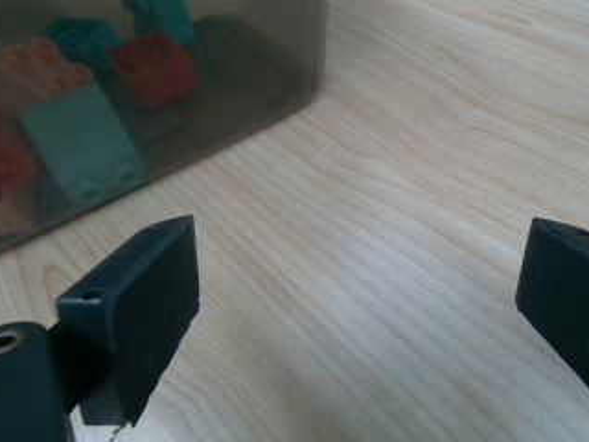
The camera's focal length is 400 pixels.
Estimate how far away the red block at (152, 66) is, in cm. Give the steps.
Physical size ≈ 2.4 cm
Opposite edges: (140, 37), (167, 100)
Size in the image = √((167 - 140)² + (100 - 37)²) = 69 px
Depth = focal length · physical size / size in the image = 400 · 2.4 / 69 = 13.9 cm
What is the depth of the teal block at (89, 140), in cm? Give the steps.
Physical size ≈ 3.0 cm
Opposite edges: (47, 164), (121, 123)
Size in the image = √((121 - 47)² + (164 - 123)²) = 85 px
Depth = focal length · physical size / size in the image = 400 · 3.0 / 85 = 14.1 cm
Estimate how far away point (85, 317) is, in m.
0.06
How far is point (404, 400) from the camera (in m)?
0.12
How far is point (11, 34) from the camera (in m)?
0.12
